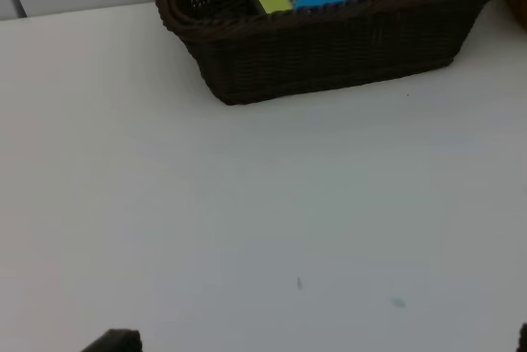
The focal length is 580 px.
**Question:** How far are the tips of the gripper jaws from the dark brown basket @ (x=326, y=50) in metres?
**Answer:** about 0.399 metres

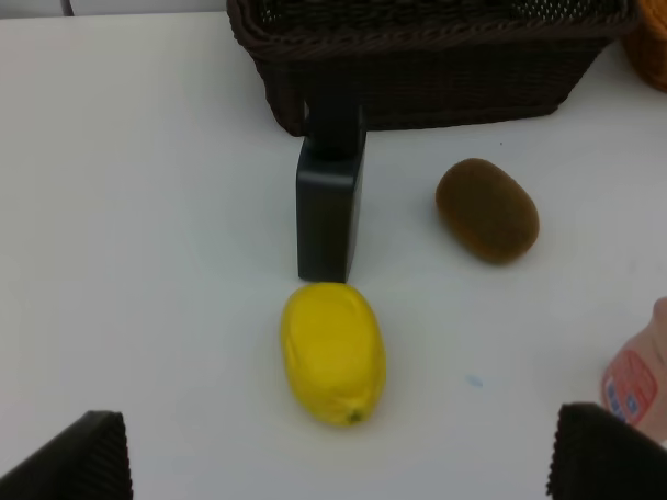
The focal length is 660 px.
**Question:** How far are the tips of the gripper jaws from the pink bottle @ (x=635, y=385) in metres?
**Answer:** about 0.288 metres

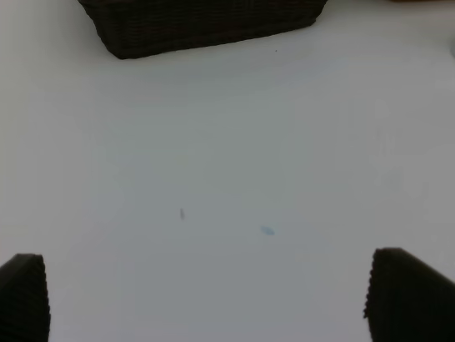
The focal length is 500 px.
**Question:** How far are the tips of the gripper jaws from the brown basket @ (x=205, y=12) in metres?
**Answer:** about 0.399 metres

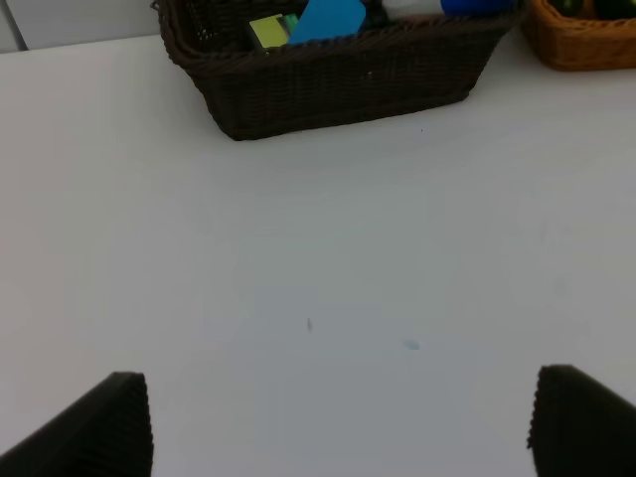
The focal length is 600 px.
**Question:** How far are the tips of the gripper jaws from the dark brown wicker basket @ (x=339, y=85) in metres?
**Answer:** about 0.401 metres

